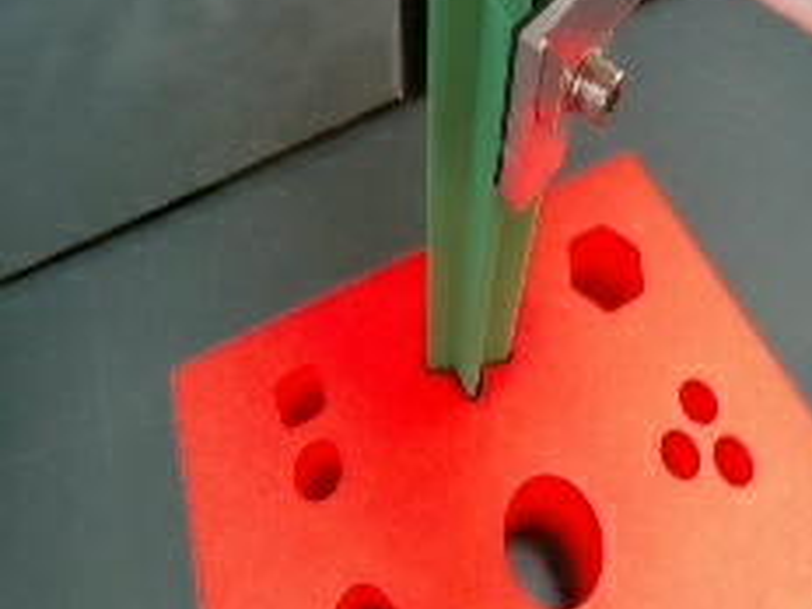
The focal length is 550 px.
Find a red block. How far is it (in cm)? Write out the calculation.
Location: (386, 477)
Edge pixels: (176, 412), (810, 412)
Apparent size = 810 − 176 = 634 px
True size ≈ 25.2 cm
Distance = focal length × true size ÷ apparent size = 550 × 25.2 ÷ 634 = 21.9 cm
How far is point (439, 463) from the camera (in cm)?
20.8
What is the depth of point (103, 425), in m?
0.27
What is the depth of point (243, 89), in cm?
32.9
